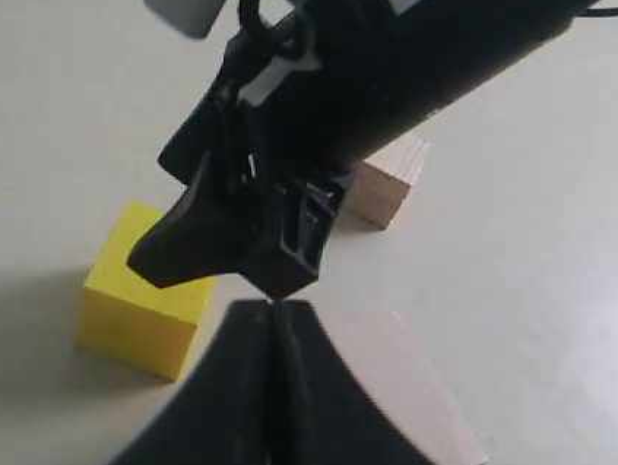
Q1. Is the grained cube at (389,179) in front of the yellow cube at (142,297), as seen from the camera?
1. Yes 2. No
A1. 2

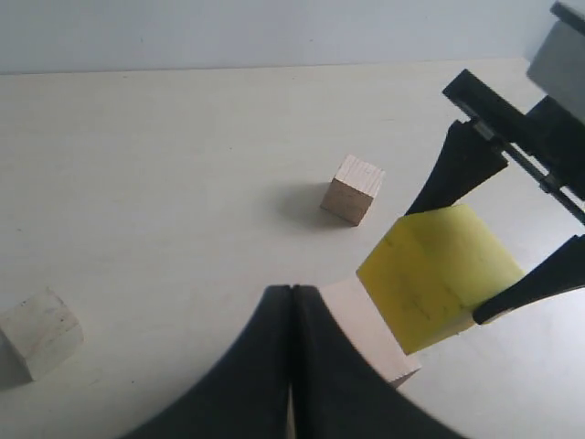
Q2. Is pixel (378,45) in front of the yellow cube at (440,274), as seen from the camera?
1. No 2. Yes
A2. 1

